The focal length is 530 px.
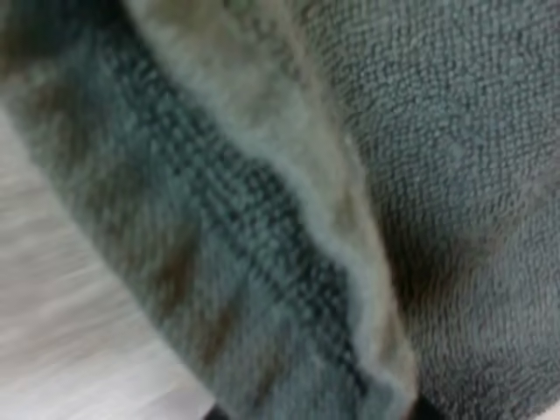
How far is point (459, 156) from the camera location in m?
0.115

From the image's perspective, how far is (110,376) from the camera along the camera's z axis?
0.124m

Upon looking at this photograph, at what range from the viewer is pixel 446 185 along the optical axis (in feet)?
0.383

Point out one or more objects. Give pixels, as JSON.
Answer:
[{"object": "folded towel", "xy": [263, 220]}]

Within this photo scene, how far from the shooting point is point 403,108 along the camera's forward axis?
0.359ft

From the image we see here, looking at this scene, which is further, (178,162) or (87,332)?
(87,332)

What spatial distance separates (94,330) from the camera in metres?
0.119

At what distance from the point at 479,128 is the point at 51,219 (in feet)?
0.297

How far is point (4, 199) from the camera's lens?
102 millimetres

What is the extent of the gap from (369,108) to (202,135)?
0.035 m

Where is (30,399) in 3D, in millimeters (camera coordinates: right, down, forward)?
(-58, 40, 120)

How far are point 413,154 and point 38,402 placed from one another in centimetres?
10.0

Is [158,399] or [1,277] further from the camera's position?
[158,399]

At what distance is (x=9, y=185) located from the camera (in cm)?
10.1

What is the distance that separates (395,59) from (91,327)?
86mm

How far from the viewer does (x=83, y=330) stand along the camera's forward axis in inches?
4.64

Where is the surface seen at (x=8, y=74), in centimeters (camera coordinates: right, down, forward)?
(-4.3, -2.2, 8.2)
